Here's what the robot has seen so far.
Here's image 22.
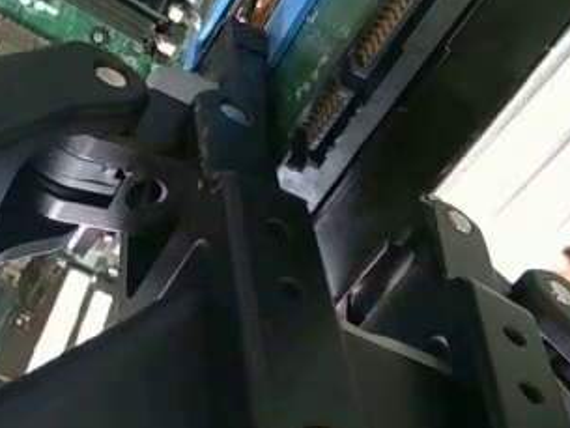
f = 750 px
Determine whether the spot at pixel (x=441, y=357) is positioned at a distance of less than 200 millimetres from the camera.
Yes.

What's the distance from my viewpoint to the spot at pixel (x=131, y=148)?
105 millimetres.

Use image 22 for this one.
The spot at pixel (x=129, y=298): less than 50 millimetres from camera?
No.

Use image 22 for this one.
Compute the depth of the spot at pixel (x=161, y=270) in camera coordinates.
103 millimetres.

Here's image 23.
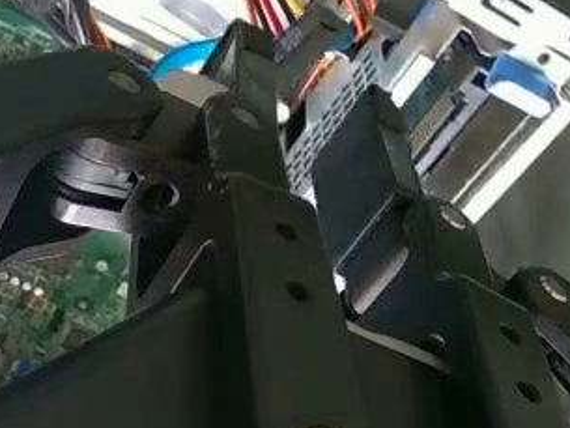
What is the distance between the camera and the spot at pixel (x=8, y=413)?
63 millimetres.

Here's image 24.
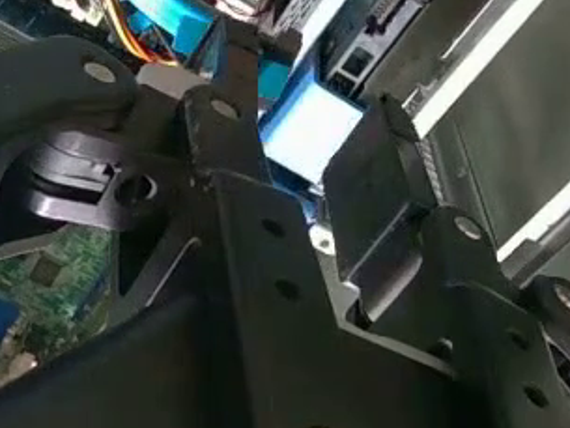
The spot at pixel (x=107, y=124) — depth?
102 millimetres.

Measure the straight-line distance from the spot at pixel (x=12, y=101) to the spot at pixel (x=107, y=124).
15 millimetres.

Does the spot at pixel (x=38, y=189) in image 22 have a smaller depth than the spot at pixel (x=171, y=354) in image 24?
No.

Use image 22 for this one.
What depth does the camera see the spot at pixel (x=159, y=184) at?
108 millimetres.

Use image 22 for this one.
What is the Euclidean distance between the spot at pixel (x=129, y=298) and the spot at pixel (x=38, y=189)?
20 millimetres.

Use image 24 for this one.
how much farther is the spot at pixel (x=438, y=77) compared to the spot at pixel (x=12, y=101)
105 millimetres.

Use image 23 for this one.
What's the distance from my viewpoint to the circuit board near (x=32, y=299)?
432 millimetres.

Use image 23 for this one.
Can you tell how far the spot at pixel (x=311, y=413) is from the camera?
69 millimetres.

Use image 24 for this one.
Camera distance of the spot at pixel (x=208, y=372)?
76 millimetres.

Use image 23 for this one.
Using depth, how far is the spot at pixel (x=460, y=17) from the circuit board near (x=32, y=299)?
321 millimetres.

